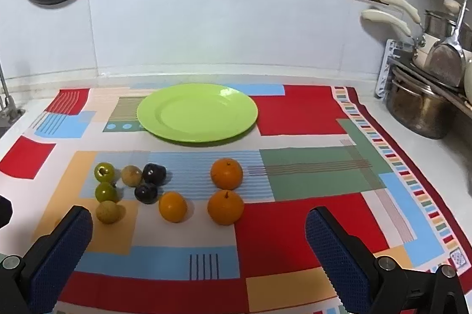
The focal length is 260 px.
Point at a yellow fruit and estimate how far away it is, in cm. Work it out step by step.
Location: (173, 208)
Opposite edges: (173, 191), (173, 222)
Apparent size = 222 − 191 = 31 px
Physical size ≈ 3.4 cm
Distance from the camera = focal length × physical size ÷ apparent size = 260 × 3.4 ÷ 31 = 28.5 cm
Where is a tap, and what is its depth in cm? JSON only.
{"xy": [6, 104], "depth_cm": 49.1}
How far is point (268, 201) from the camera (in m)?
0.303
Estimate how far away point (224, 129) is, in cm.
42.9
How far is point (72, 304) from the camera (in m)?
0.183
